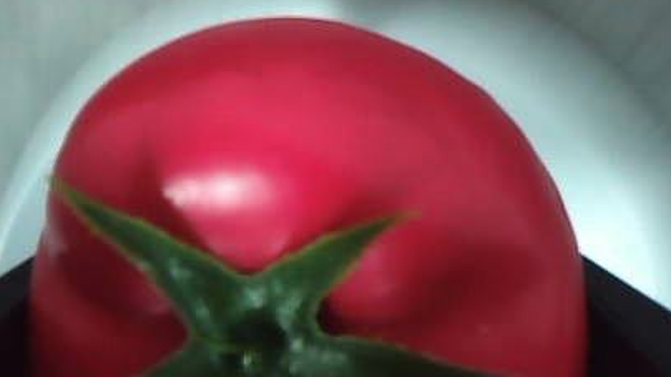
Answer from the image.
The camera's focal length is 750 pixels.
Operator: Give the along-axis distance from the fingertip plane to the plate at 656,166. Measure in inches.
Robot: 2.4 inches.
Operator: Please say if the plate at 656,166 is on the left or right of the tool.
Robot: Right.
Operator: Tell me how to nudge the arm so it's aiming right at the tomato at 306,235. Measure in inches.
Robot: 0.0 inches left and 1.2 inches up.
